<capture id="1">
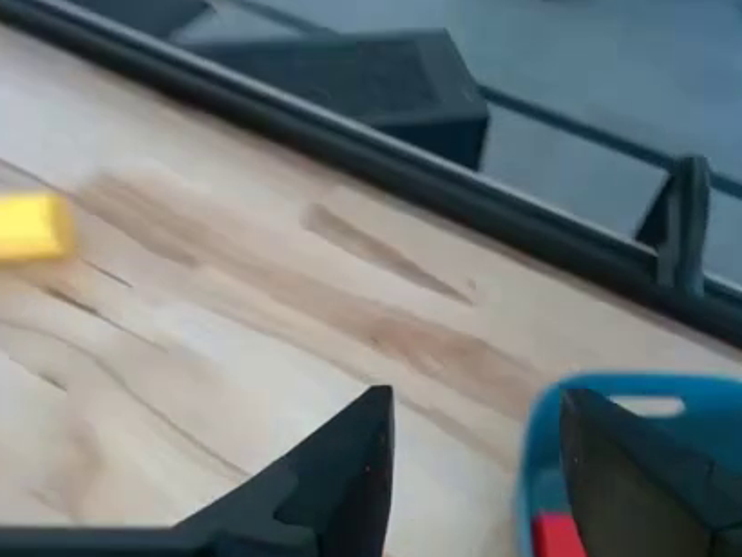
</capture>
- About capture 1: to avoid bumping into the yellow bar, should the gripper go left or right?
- right
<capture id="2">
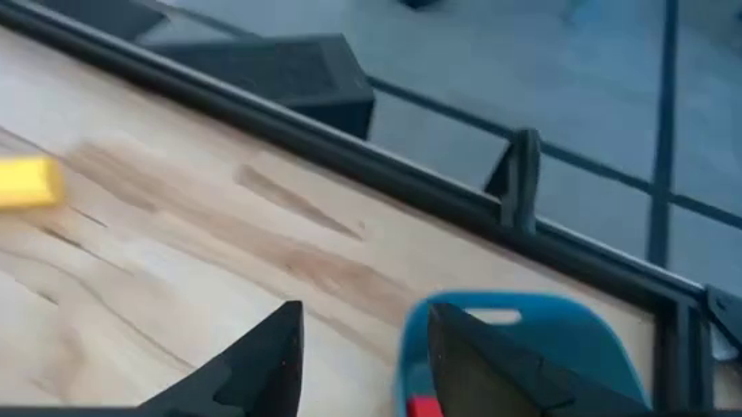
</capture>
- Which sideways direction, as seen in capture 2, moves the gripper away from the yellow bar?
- right
